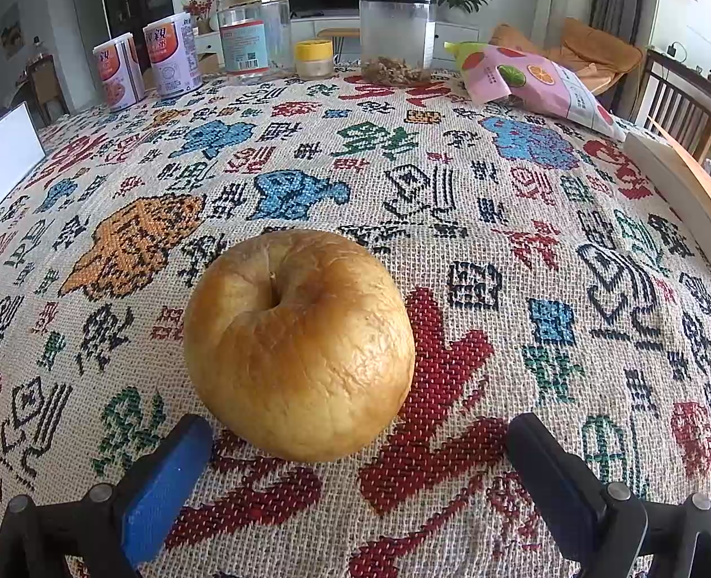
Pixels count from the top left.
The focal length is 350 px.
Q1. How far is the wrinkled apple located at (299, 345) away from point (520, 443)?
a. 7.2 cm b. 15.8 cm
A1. a.

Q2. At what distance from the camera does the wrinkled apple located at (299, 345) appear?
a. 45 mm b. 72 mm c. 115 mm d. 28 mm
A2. b.

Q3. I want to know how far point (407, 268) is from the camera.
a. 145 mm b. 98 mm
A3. a.

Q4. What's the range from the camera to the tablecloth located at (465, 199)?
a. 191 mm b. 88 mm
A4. a.

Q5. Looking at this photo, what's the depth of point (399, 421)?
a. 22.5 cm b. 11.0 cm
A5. b.

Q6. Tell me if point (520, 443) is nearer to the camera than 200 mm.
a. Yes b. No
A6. a.

